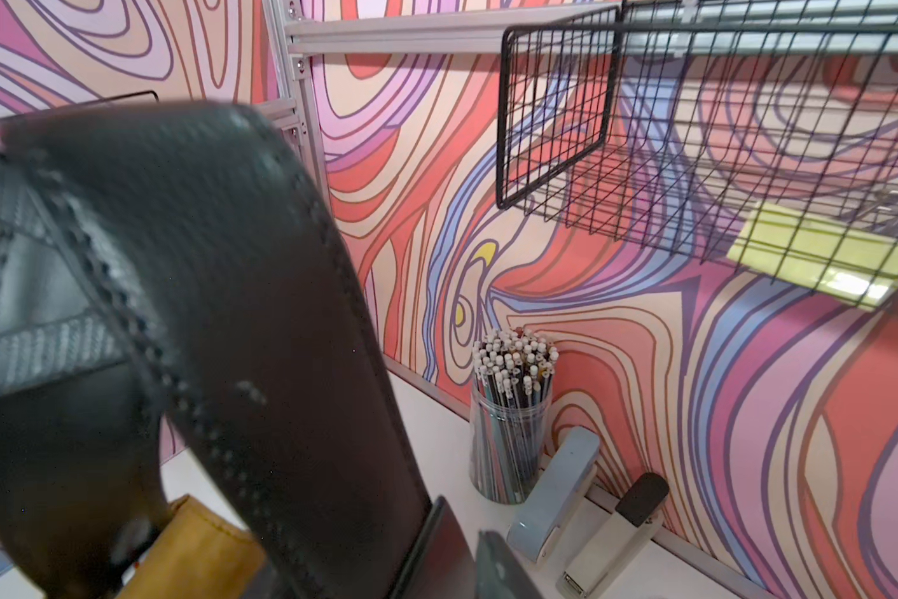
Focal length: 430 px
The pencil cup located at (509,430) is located 15.2 inches from the end effector's fingertips.
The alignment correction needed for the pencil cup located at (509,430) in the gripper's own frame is 4.7 inches to the right and 8.7 inches down.
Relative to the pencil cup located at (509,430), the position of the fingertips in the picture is lower.
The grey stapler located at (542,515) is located 16.3 inches from the end effector's fingertips.
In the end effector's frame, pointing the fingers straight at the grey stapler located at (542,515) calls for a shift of 6.1 inches to the right and 11.4 inches down.
